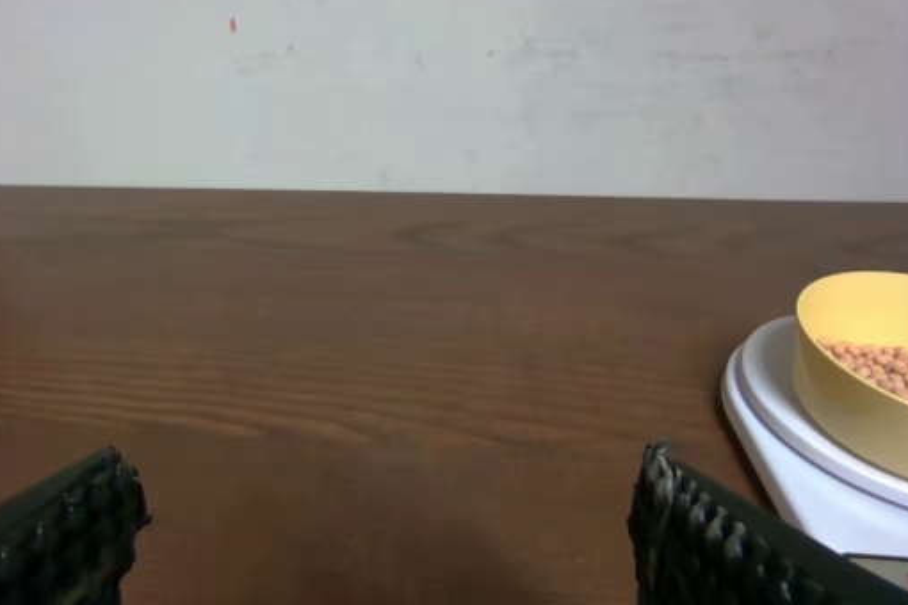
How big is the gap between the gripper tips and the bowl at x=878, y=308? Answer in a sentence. Right now, the bowl is 33.4 centimetres from the gripper tips.
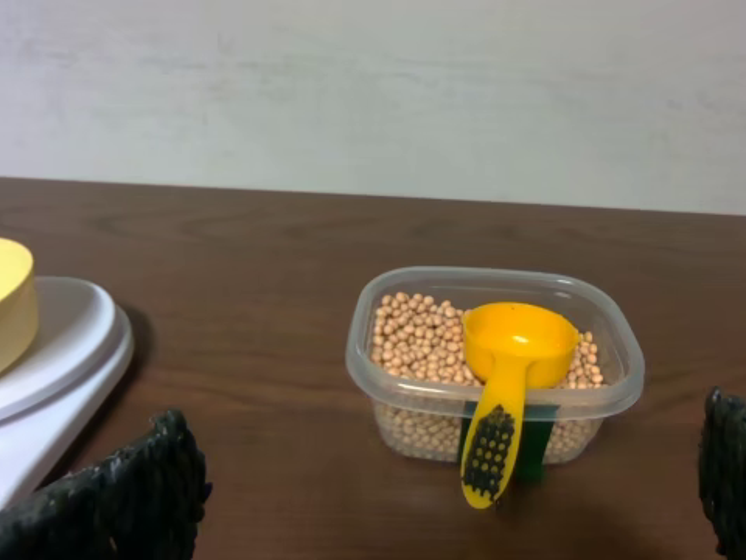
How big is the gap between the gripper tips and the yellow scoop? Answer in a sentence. Right now, the yellow scoop is 21.3 centimetres from the gripper tips.
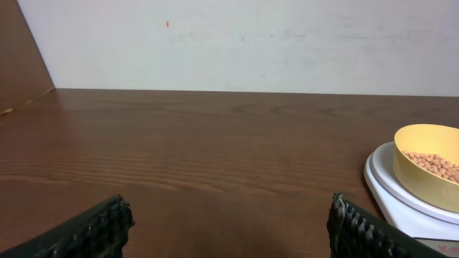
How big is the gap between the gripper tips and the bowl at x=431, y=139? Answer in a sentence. Right now, the bowl is 33.7 centimetres from the gripper tips.
